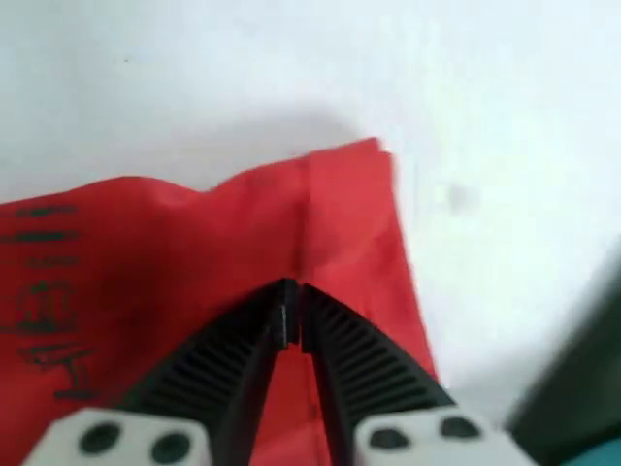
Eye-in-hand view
Input: i need the depth for point (71,20)
Output: 0.114 meters
Input: i need the depth for point (351,192)
Output: 0.119 meters
Input: i need the depth for point (556,236)
Output: 0.126 meters
Input: i need the depth for point (163,194)
Output: 0.119 meters
